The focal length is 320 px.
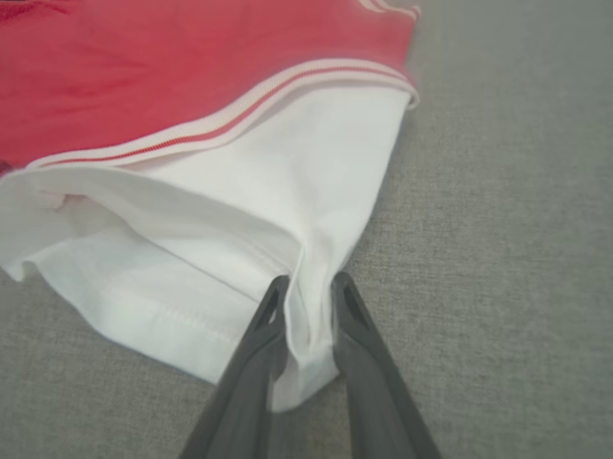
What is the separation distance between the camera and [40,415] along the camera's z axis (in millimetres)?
92

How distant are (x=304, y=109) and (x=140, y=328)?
0.096m

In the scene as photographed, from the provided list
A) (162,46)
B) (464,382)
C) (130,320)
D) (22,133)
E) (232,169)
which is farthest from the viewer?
(162,46)

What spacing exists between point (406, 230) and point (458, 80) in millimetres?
86

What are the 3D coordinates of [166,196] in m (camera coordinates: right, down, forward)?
(-0.049, -0.011, 0.110)

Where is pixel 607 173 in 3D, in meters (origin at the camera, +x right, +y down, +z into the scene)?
(0.106, -0.020, 0.109)

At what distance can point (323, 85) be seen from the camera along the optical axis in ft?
0.402

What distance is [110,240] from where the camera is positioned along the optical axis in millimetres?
114

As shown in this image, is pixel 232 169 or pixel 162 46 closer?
pixel 232 169

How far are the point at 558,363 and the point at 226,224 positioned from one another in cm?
10.6

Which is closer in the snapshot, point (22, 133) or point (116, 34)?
point (22, 133)

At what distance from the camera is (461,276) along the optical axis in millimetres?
95

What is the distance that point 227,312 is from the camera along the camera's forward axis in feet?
0.316

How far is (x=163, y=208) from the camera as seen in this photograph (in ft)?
0.365

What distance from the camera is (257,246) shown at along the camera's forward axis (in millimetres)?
105

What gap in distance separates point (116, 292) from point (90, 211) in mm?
35

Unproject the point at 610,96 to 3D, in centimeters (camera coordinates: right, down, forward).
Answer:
(12.7, -5.6, 13.1)

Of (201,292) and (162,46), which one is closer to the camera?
(201,292)

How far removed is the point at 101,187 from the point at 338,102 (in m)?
0.090

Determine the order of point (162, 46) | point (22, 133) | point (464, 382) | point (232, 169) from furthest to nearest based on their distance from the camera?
point (162, 46), point (22, 133), point (232, 169), point (464, 382)

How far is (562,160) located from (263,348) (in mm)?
122

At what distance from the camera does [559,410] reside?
0.243 feet

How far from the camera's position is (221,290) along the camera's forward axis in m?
0.102
